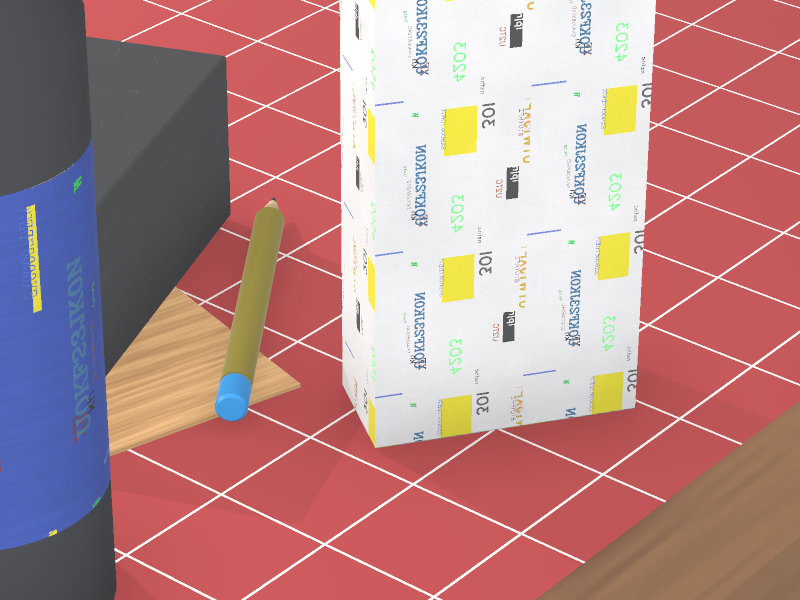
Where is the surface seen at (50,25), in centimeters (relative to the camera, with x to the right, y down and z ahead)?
(-9.0, -7.1, 75.6)

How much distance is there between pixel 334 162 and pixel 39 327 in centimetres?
33.1

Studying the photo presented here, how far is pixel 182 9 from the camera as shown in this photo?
1.225 meters

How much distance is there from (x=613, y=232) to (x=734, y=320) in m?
0.102

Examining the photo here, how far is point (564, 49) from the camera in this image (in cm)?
88.1

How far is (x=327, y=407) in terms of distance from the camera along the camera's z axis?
0.956 metres

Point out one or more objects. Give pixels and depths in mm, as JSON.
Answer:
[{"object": "pen", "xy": [250, 314], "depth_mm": 984}]

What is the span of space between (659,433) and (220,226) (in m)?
0.199

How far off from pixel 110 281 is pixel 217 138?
0.327ft

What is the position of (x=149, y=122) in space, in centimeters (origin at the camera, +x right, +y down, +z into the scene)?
(-8.4, -6.0, 98.7)

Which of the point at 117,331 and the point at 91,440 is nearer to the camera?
the point at 91,440

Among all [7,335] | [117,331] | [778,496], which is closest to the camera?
[778,496]

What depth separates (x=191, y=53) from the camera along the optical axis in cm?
103.4

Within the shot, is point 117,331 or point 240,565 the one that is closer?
point 240,565

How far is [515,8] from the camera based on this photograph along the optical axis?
0.870 meters

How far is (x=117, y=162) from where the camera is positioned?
962 mm

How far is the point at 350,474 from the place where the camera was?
3.024 ft

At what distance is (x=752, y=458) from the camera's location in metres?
0.440
